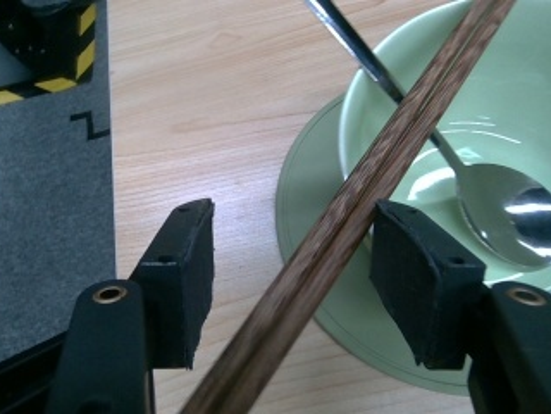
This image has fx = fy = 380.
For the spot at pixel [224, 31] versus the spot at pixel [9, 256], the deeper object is the spot at pixel [9, 256].
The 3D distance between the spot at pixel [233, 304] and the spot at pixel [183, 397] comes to 5 centimeters.
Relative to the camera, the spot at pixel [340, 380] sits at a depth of 16 centimeters.
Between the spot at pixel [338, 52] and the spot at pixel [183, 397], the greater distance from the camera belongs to the spot at pixel [338, 52].
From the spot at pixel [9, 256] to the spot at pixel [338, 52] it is 98 centimeters.
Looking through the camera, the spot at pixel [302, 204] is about 19 centimeters away.
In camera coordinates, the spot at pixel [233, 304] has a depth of 17 centimeters.
